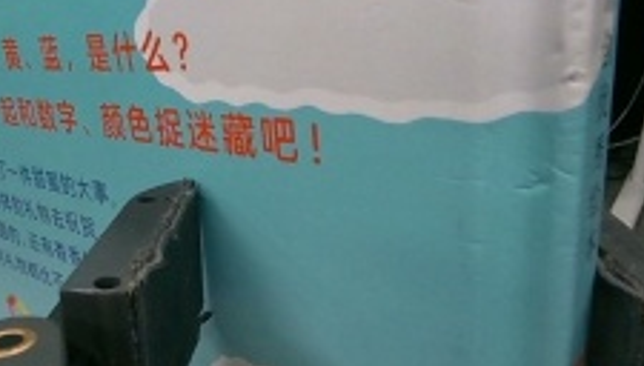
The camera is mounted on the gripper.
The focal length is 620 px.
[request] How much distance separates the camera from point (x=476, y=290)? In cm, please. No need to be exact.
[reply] Approximately 7 centimeters.
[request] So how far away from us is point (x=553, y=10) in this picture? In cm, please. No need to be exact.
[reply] Point (x=553, y=10) sits about 6 centimeters away.
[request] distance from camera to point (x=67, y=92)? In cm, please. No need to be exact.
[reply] It's about 12 centimeters away.
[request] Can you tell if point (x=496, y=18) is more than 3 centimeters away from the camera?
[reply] Yes
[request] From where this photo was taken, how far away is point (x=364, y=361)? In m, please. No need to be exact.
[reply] Looks like 0.09 meters.
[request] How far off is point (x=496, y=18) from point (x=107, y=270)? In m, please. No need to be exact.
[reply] About 0.05 meters apart.
